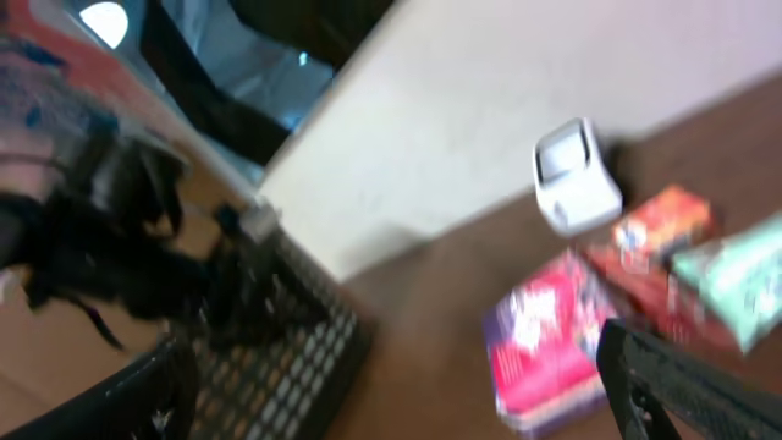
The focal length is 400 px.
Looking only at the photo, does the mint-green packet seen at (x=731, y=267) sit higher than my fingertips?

yes

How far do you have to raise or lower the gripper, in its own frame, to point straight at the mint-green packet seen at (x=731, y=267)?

7.6cm down

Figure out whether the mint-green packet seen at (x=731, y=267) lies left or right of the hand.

right

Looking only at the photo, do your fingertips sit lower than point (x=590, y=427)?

no

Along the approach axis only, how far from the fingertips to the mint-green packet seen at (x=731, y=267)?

16.9cm

